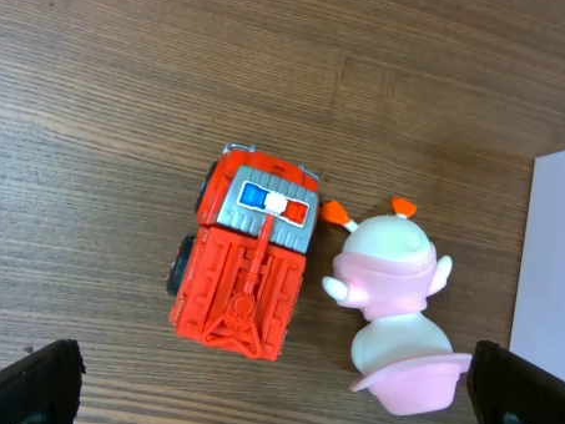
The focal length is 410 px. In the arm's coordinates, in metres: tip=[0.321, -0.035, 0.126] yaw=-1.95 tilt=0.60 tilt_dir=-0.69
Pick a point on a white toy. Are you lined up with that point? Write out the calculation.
White toy: at (392, 272)
Going straight down, the gripper lands at: (240, 321)
Offset right in the picture ≈ 0.082 m
Offset up in the picture ≈ 0.019 m
Picture right, in the arm's axes = (cos(yaw), sin(yaw)) = (cos(-1.95), sin(-1.95)) = (-0.370, -0.929)
Picture up, in the arm's axes = (-sin(yaw), cos(yaw)) = (0.929, -0.370)
Move = offset right × picture right + offset up × picture up = 0.082 × (-0.370, -0.929) + 0.019 × (0.929, -0.370) = (-0.013, -0.083) m
Target = tip + move = (0.321, -0.035) + (-0.013, -0.083) = (0.308, -0.118) m
Length of the move = √((-0.013)² + (-0.083)²) = 0.084 m
Lined up (within 0.02 m)? 0.084 ≥ 0.02, so no
